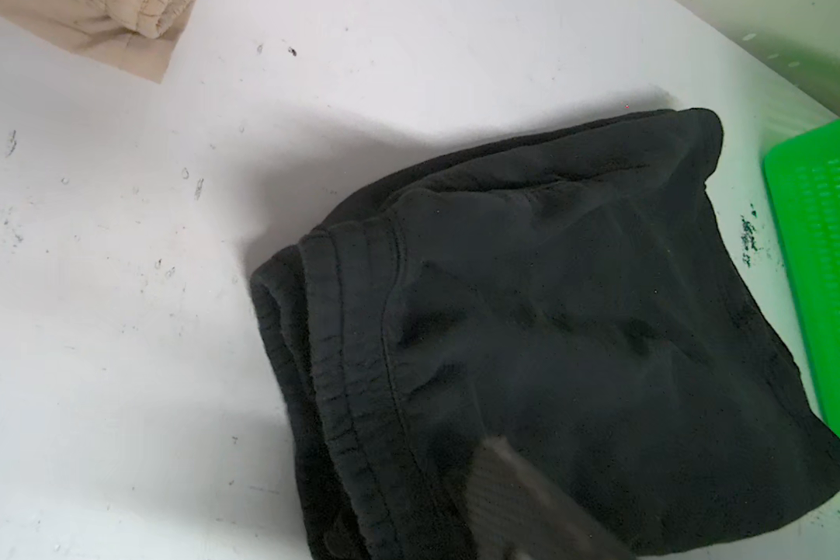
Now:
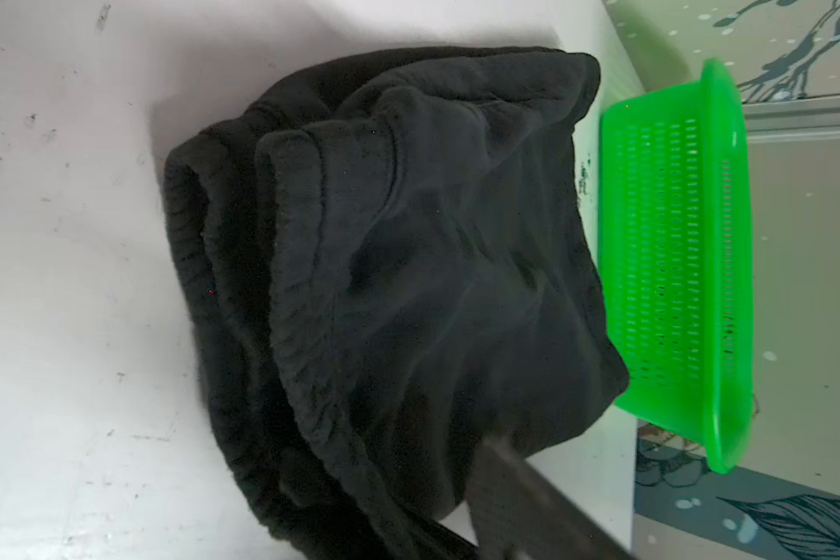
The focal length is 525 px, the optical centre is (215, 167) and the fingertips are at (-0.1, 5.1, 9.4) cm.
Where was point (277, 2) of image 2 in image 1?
[337, 141]
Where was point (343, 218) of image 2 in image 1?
[358, 290]
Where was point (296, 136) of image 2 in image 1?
[318, 235]
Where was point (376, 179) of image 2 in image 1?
[382, 258]
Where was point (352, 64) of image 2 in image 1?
[402, 176]
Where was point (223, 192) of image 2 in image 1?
[288, 299]
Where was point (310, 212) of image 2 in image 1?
[330, 287]
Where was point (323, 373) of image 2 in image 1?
[364, 435]
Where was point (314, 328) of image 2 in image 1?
[347, 385]
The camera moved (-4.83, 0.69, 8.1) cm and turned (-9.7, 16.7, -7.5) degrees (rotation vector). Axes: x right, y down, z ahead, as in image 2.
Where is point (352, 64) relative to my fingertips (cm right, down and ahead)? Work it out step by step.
Same point in image 1: (402, 176)
Lens distortion: small
With the camera's turn undone = (402, 176) rotated by (9.7, -16.7, 7.5) degrees = (246, 102)
Shift in x = 246 - 352 = -106 px
Pixels from centre = 246 - 215 = 31 px
Depth = (focal length × move right - pixels from centre × move ahead) / shift = (525 × (-4.83) - 31 × 8.1) / (-106) = (-2535.75 - 251.1) / (-106) = -2786.85 / (-106) = 26.3 cm
Right of the camera ≈ 6.9 cm
Down from the camera ≈ -4.8 cm
Offset = (right, down, depth) - fingertips = (6.9, -4.8, 26.3) - (-0.1, 5.1, 9.4) = (7.0, -9.9, 16.9) cm
Between the fingers? no
